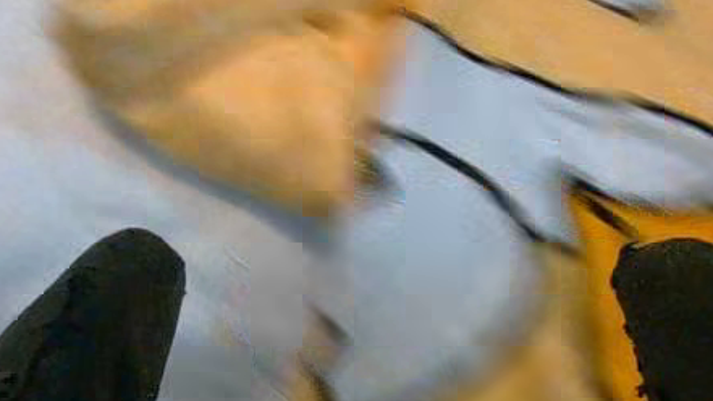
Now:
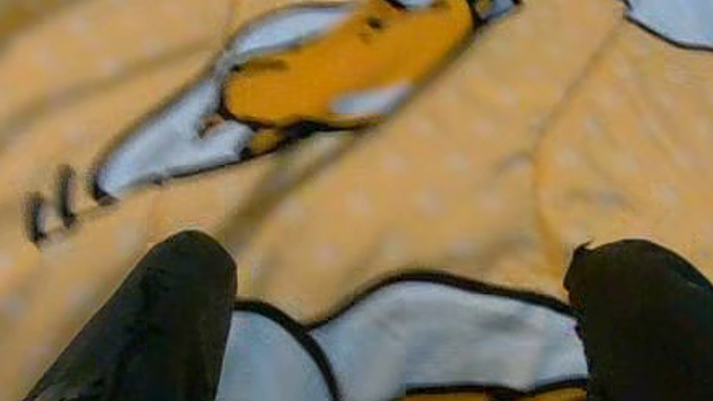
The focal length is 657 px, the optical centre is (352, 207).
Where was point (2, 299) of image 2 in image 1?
hidden
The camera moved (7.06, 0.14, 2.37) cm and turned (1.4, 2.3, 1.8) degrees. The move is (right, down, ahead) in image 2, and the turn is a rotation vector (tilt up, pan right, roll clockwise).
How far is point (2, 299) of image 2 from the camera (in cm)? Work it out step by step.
Same point in image 1: hidden, so can't triangulate
Estimated depth: about 26.7 cm
